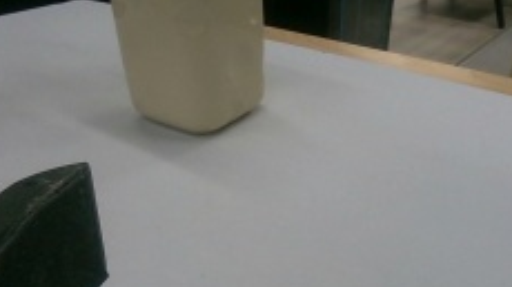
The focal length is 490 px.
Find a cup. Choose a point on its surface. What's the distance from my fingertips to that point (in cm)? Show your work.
Where the fingertips would meet: pixel (335, 221), depth ~ 11.2 cm
Cup: pixel (188, 10), depth ~ 29.0 cm
Ahead = object depth - fingertip depth = 29.0 - 11.2 = 17.8 cm
Right of the fingertips ~ -7.4 cm
Down from the fingertips ~ -11.7 cm
Straight-line distance = sqrt(ahead**2 + right**2 + down**2) = sqrt(17.8**2 + (-7.4)**2 + (-11.7)**2) = 22.5 cm
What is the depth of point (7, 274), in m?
0.062
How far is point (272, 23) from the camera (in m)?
1.572
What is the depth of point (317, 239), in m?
0.251
